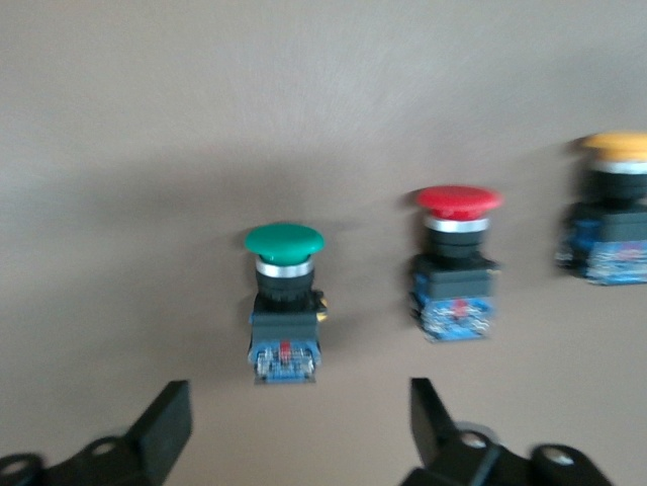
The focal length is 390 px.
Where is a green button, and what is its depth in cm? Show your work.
Location: (281, 243)
Edge pixels: (246, 245), (324, 245)
Apparent size = 324 - 246 = 78 px
Real size: about 3.6 cm
Distance from the camera = focal length * real size / apparent size = 390 * 3.6 / 78 = 18.0 cm
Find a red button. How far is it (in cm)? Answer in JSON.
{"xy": [457, 203], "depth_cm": 18.4}
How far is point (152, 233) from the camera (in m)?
0.201
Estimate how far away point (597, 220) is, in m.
0.201
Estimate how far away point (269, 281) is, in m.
0.187
